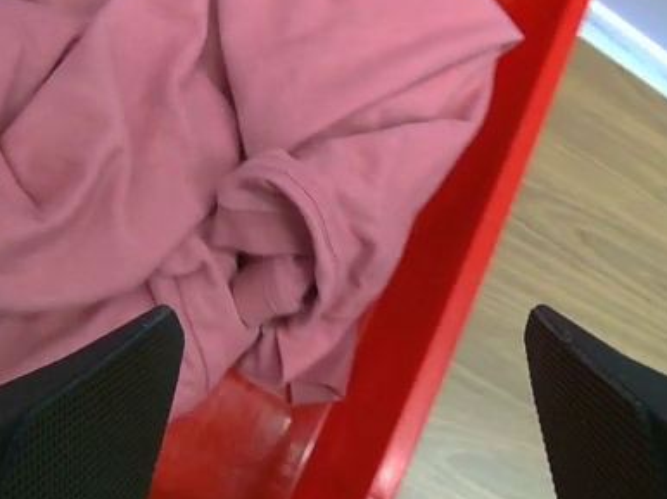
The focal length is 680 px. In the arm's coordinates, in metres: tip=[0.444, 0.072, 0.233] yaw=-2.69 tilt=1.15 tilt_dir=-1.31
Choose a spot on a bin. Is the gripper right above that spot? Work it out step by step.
Bin: at (272, 498)
Spot straight below the gripper: (220, 359)
Offset right in the picture ≈ 0.041 m
Offset up in the picture ≈ -0.066 m
Picture right, in the arm's axes = (cos(yaw), sin(yaw)) = (cos(-2.69), sin(-2.69)) = (-0.900, -0.436)
Picture up, in the arm's axes = (-sin(yaw), cos(yaw)) = (0.436, -0.900)
Move = offset right × picture right + offset up × picture up = 0.041 × (-0.900, -0.436) + (-0.066) × (0.436, -0.900) = (-0.066, 0.042) m
Goal = tip + move = (0.444, 0.072) + (-0.066, 0.042) = (0.378, 0.114) m
Length of the move = √((-0.066)² + 0.042²) = 0.078 m
Lined up (within 0.02 m)? 0.078 ≥ 0.02, so no
